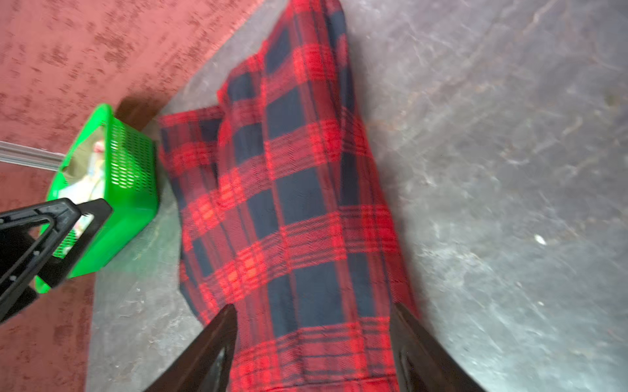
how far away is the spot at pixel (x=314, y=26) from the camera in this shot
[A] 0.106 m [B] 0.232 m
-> [B]
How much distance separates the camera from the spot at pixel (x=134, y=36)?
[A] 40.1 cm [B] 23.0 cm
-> [A]
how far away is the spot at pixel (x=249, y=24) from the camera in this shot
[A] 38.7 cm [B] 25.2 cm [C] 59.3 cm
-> [A]
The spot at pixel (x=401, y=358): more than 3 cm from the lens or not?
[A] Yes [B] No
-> [A]
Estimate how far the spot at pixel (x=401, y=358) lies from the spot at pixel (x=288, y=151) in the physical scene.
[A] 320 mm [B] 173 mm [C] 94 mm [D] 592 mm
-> [B]
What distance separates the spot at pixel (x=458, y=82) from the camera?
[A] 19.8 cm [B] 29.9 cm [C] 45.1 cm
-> [A]
